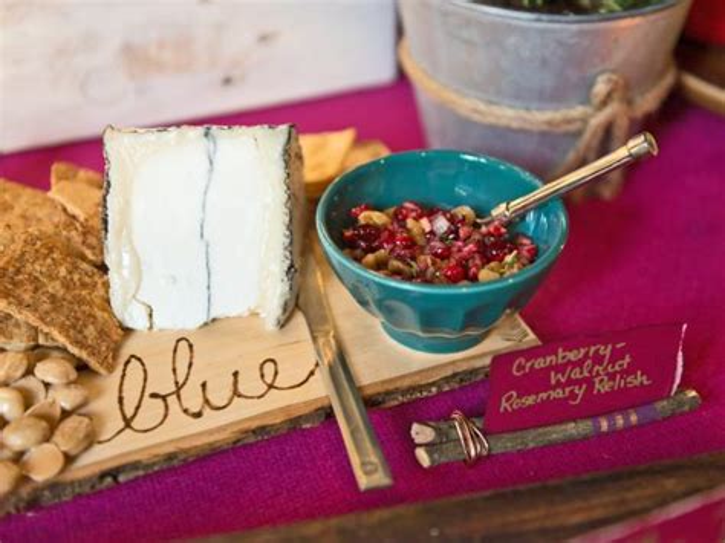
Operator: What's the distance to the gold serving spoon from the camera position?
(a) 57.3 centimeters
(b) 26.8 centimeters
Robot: a
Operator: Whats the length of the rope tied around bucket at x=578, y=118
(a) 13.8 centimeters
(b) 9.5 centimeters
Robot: a
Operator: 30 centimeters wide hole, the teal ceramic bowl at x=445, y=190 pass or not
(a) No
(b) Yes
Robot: b
